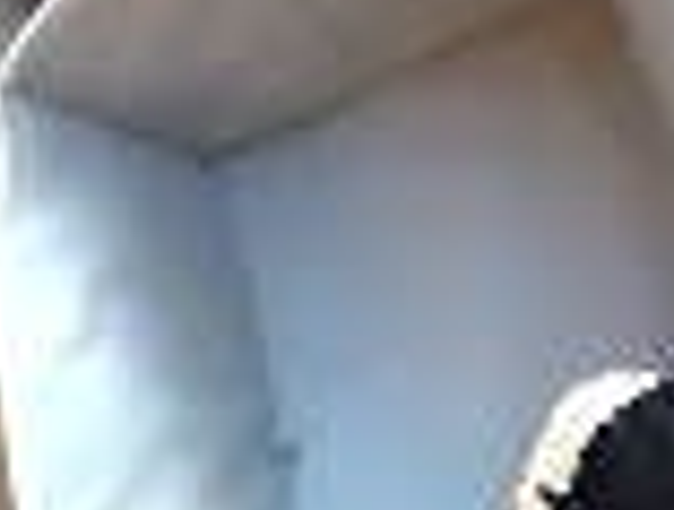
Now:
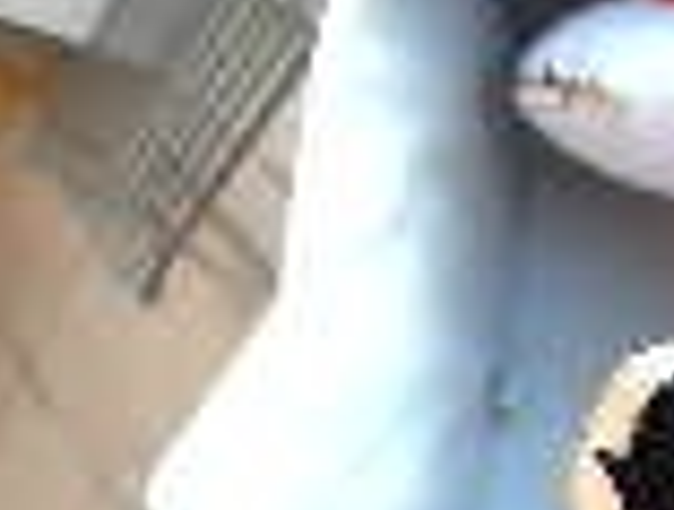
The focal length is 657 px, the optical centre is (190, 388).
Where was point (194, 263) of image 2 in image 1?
hidden
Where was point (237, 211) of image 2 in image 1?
hidden
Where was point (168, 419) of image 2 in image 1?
out of view
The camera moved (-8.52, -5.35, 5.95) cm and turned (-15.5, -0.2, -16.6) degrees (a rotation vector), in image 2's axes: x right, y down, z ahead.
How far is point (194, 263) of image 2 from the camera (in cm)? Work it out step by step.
In image 1: hidden, so can't triangulate
Depth ≈ 142.4 cm
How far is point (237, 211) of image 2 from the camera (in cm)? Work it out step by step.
In image 1: hidden, so can't triangulate
Depth ≈ 133.9 cm
